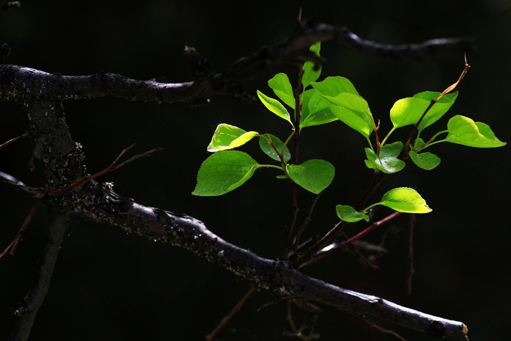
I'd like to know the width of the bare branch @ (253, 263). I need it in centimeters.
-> 1.4 centimeters
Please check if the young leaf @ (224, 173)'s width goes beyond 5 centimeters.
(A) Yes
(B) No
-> B
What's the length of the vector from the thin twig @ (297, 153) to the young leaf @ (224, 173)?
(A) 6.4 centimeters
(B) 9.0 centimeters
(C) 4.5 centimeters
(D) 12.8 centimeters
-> C
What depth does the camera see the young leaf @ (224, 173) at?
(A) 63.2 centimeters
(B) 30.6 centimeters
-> B
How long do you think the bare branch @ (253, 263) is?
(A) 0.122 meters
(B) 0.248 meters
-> B
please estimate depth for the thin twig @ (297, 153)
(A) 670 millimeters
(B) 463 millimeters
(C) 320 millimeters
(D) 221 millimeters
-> C
